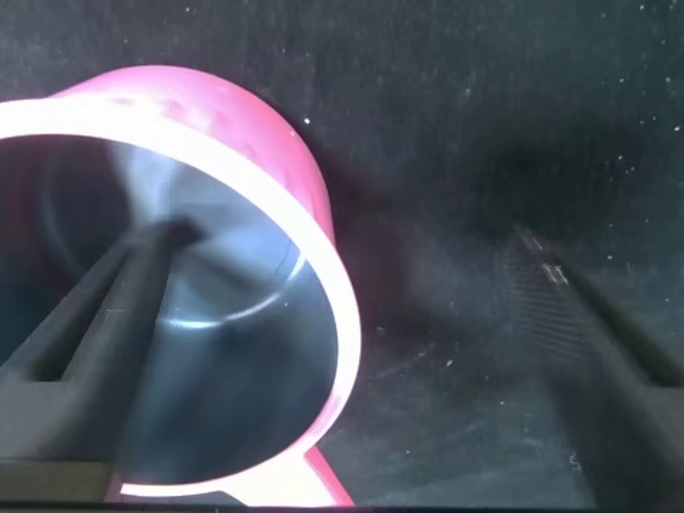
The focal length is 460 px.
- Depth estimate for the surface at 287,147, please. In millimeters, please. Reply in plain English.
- The depth of the surface at 287,147 is 101 mm.
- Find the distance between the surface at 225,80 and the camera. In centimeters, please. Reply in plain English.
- The surface at 225,80 appears at a camera distance of 10.5 cm.
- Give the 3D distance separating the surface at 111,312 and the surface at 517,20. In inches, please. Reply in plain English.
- The vector from the surface at 111,312 to the surface at 517,20 has a length of 4.1 in.
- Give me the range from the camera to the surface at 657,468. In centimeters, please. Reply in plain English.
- The depth of the surface at 657,468 is 7.4 cm.
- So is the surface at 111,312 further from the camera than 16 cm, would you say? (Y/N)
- N
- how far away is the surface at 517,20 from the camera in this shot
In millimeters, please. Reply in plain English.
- In this image, the depth of the surface at 517,20 is roughly 102 mm.
